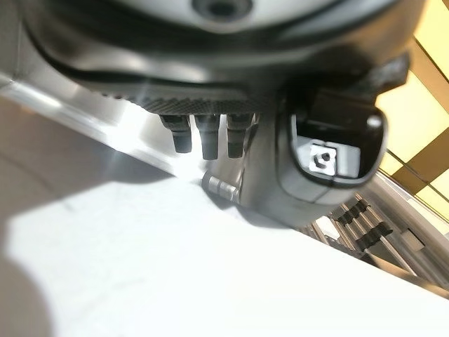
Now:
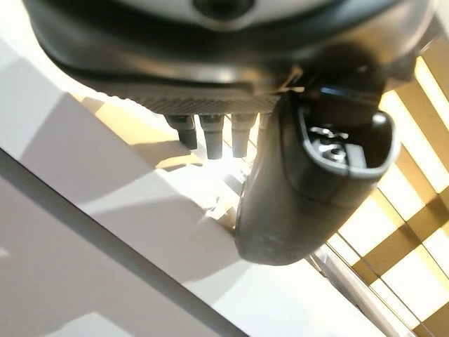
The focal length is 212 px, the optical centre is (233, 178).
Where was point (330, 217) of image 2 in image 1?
on the gripper
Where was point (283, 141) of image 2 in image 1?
on the gripper
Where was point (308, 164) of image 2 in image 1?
on the gripper
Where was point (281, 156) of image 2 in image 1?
on the gripper
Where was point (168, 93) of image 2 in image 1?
on the gripper
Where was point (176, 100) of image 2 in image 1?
on the gripper
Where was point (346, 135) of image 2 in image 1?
moved
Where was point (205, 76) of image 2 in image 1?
moved
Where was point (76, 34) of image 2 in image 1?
on the gripper
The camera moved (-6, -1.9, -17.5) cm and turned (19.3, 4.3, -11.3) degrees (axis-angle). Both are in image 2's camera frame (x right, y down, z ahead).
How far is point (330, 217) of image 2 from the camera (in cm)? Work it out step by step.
Match in image 1: it moves with the camera, so can't triangulate
Estimated depth ≈ 6.2 cm
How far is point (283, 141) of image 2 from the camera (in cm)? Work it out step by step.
Match in image 1: it moves with the camera, so can't triangulate
Estimated depth ≈ 5.6 cm
